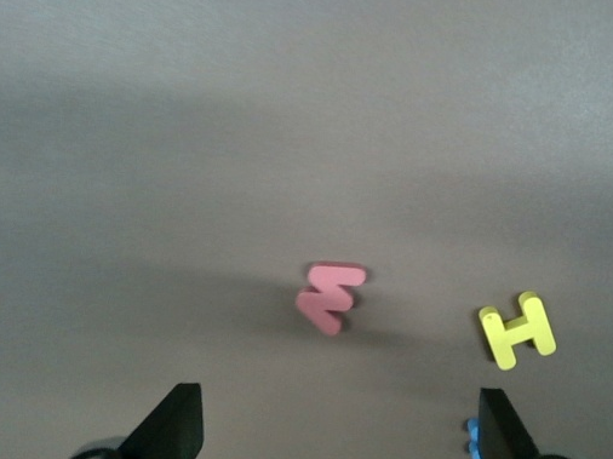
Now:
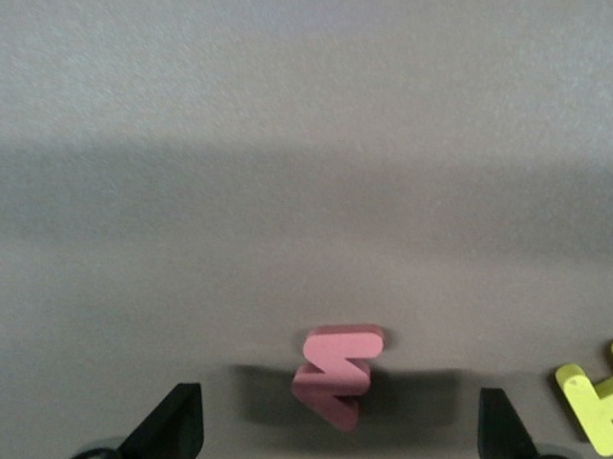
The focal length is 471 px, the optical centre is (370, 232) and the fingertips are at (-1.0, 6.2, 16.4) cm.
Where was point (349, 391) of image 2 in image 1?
[337, 308]
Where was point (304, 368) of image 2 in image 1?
[305, 289]
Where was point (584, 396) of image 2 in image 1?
[495, 327]
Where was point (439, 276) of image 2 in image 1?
[409, 235]
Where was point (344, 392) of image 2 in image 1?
[333, 308]
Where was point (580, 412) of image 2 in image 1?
[491, 338]
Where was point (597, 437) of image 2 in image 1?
[500, 357]
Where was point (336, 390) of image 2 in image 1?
[327, 306]
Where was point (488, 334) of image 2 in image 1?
[437, 280]
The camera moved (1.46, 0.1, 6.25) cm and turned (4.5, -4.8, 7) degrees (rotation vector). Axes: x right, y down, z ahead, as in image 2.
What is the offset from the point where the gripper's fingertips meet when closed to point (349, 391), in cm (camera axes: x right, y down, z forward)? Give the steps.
Same point in image 1: (337, 308)
Lens distortion: small
Corrected for the turn = (337, 308) rotated by (-4.5, 4.8, -7) degrees = (388, 347)
Shift in y = 347 − 391 = -44 px
Pixels from centre = 347 − 232 = 115 px
Depth = (focal length × move down − pixels from centre × move ahead) / shift = (471 × 0.1 − 115 × 6.25) / (-44) = (47.1 − 718.75) / (-44) = -671.65 / (-44) = 15.3 cm
Right of the camera = (x − centre x) × depth / focal length = (349 − 370) × 15.3 / 471 = -0.7 cm
Down from the camera = (y − centre y) × depth / focal length = (391 − 232) × 15.3 / 471 = 5.2 cm
From the fingertips = (right, down, depth) − fingertips = (-0.7, 5.2, 15.3) − (-1.0, 6.2, 16.4) = (0.3, -1.0, -1.1) cm
Would closing now pinch that exact spot? maybe
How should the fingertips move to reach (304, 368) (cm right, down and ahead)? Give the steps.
Same point in image 1: (305, 289)
Lens distortion: small
Corrected for the turn = (305, 289) rotated by (-4.5, 4.8, -7) degrees = (354, 332)
Shift in x = 354 − 304 = 50 px
Pixels from centre = 354 − 370 = -16 px
Depth = (focal length × move right − pixels from centre × move ahead) / shift = (471 × 1.46 − (-16) × 6.25) / 50 = (687.66 − (-100)) / 50 = 787.66 / 50 = 15.8 cm
Right of the camera = (x − centre x) × depth / focal length = (304 − 370) × 15.8 / 471 = -2.2 cm
Down from the camera = (y − centre y) × depth / focal length = (368 − 232) × 15.8 / 471 = 4.6 cm
From the fingertips = (right, down, depth) − fingertips = (-2.2, 4.6, 15.8) − (-1.0, 6.2, 16.4) = (-1.2, -1.6, -0.6) cm
Would closing now pinch that exact spot? maybe
